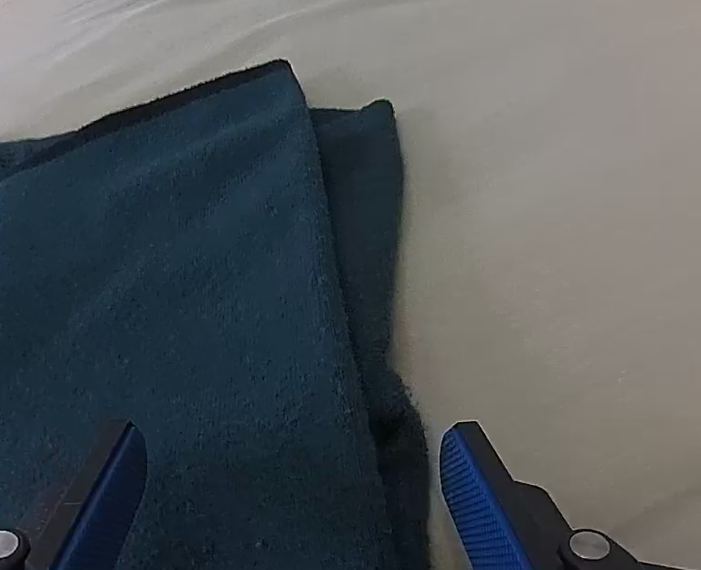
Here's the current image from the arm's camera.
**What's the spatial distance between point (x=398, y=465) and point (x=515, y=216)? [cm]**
8.5

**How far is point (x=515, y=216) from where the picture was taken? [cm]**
16.7

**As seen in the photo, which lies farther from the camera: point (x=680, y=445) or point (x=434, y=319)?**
point (x=434, y=319)

